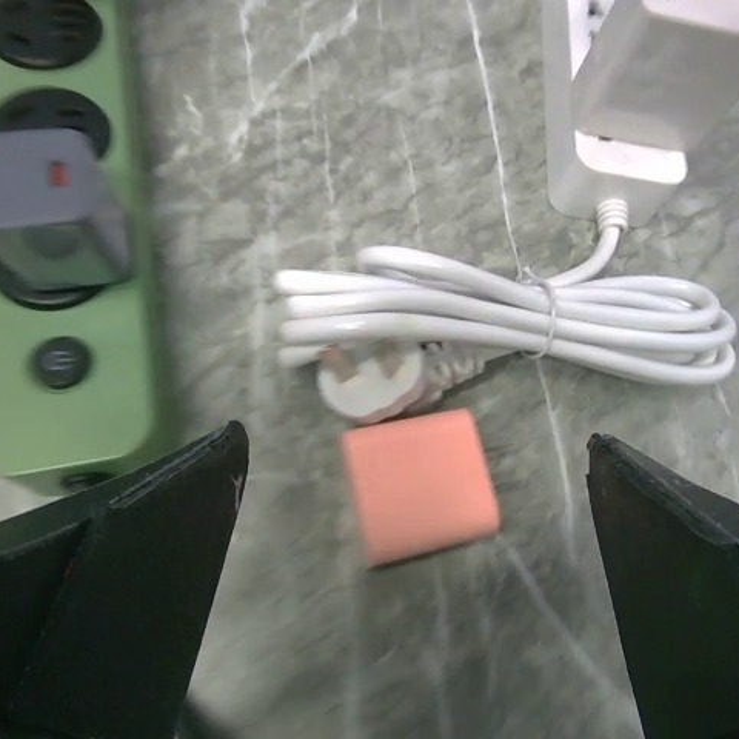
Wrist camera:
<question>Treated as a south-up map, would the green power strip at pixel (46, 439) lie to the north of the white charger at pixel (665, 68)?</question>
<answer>yes</answer>
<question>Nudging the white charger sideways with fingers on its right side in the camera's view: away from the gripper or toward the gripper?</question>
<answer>toward the gripper</answer>
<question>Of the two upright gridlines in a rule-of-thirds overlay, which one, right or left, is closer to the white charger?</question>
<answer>right</answer>
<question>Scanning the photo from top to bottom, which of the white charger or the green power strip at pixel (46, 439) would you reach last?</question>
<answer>the green power strip</answer>
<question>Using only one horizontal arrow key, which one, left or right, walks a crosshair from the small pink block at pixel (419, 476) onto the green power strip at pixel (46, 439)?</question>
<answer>left</answer>
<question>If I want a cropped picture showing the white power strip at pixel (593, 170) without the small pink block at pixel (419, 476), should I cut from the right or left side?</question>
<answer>left</answer>
